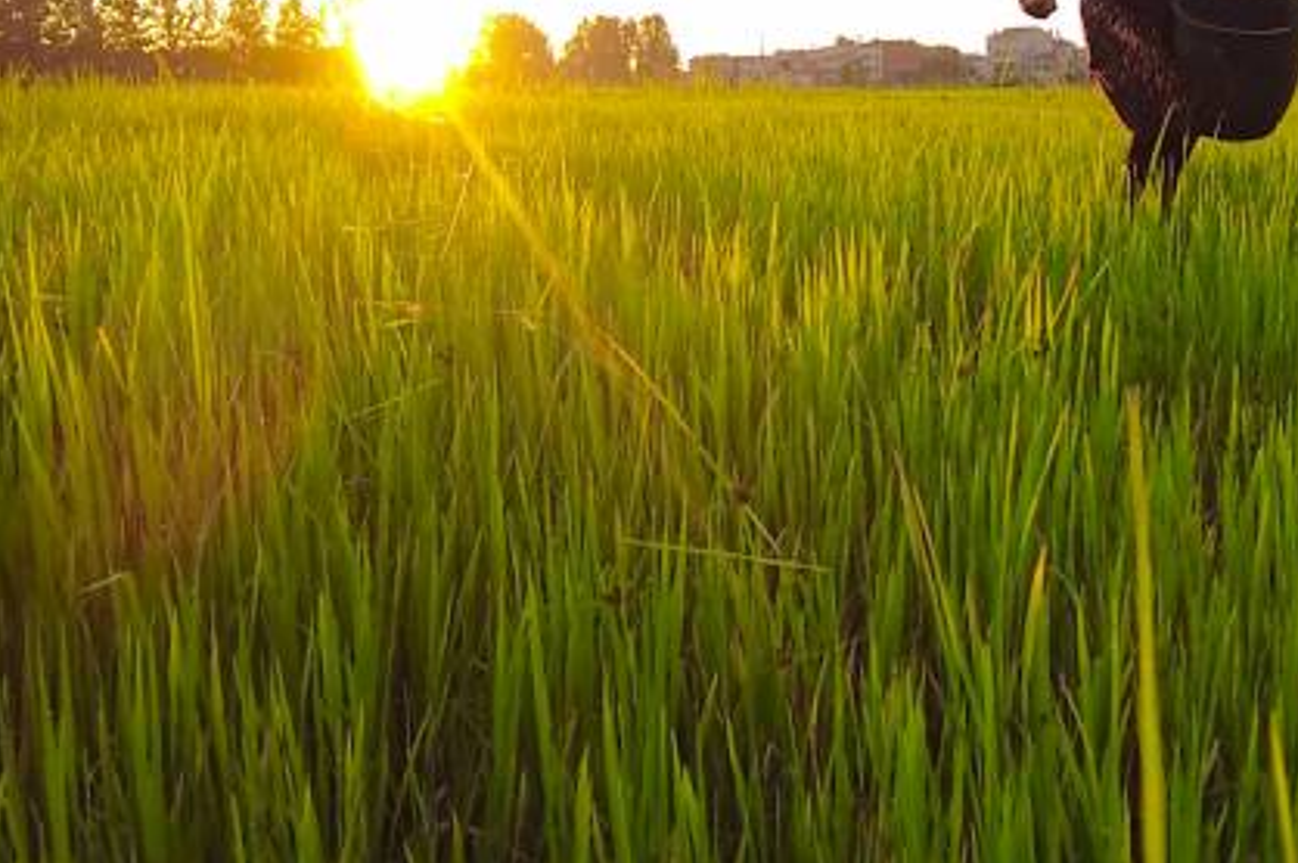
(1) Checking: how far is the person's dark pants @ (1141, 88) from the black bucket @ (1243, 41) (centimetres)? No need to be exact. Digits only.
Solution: 54
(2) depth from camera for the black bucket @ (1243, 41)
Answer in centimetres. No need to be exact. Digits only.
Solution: 323
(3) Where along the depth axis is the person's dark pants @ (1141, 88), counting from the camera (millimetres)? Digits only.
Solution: 3764
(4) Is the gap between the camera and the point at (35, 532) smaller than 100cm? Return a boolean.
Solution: false
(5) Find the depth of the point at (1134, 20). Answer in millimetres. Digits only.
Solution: 3762
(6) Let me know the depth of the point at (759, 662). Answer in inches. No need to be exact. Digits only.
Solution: 66
